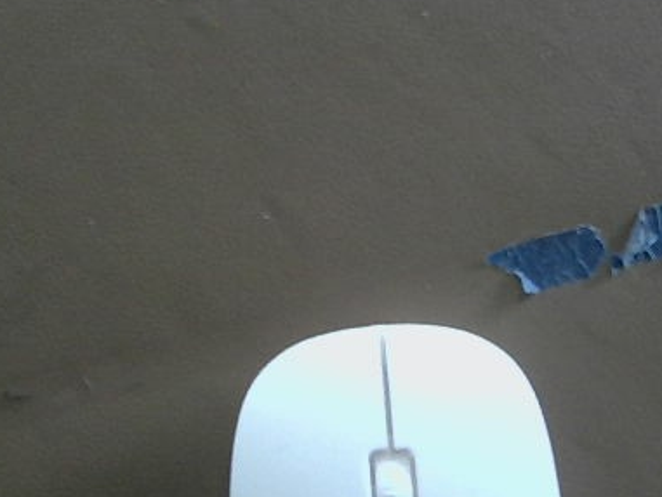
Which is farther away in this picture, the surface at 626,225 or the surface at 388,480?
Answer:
surface at 626,225
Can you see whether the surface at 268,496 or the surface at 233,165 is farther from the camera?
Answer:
surface at 233,165
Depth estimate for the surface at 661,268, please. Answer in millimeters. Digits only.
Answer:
156
